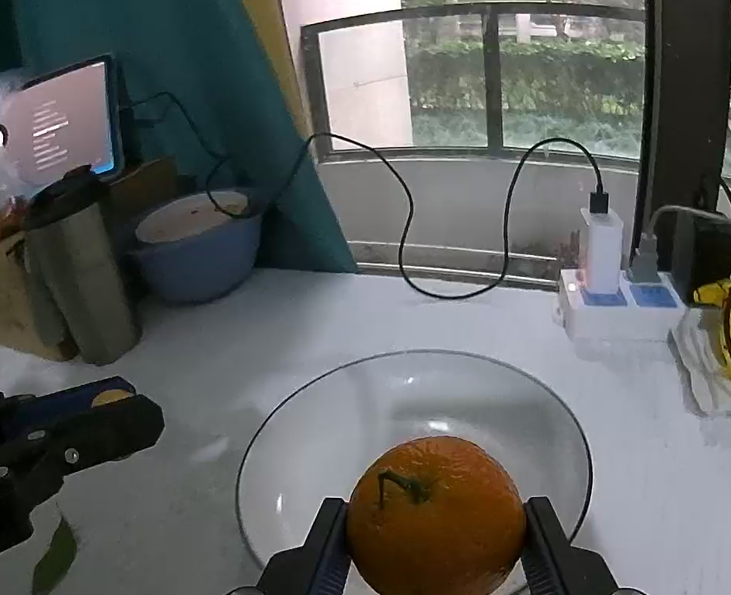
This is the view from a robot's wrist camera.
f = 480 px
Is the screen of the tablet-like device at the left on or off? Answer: The screen is on, showing lines of light text.
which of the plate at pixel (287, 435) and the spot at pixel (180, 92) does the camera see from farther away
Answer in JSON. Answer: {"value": "spot at pixel (180, 92)"}
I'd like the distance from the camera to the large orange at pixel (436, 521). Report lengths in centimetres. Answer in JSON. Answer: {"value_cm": 8.8}
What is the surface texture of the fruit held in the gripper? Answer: Dimpled, slightly bumpy peel
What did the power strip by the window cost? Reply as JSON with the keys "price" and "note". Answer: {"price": null, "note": "The photo can't show what the power strip cost."}
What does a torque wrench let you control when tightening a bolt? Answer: It lets you control how much turning force is applied to the bolt.
